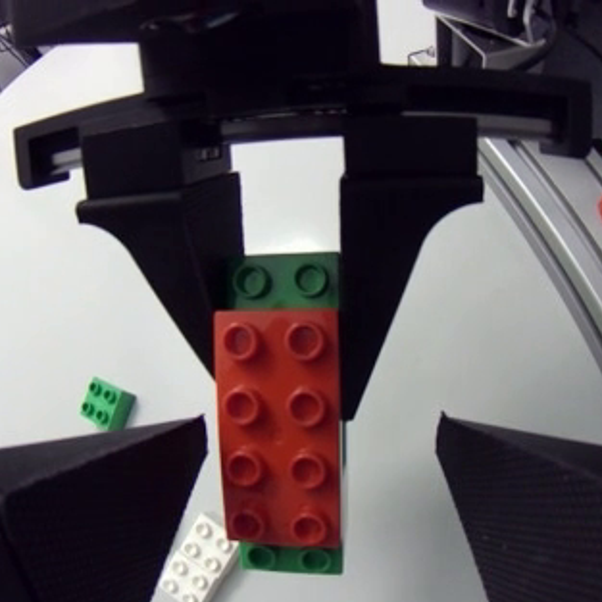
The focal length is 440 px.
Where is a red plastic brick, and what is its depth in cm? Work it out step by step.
Position in the image: (283, 433)
Endpoints: (218, 431), (339, 427)
Size in pixels = √((339 - 218)² + (431 - 427)²) = 121 px
Physical size ≈ 3.0 cm
Depth = focal length × physical size / size in pixels = 440 × 3.0 / 121 = 10.9 cm
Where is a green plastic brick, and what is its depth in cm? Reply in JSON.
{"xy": [287, 283], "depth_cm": 11.4}
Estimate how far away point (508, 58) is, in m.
0.239
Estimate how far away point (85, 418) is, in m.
0.303
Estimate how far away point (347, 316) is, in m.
0.107
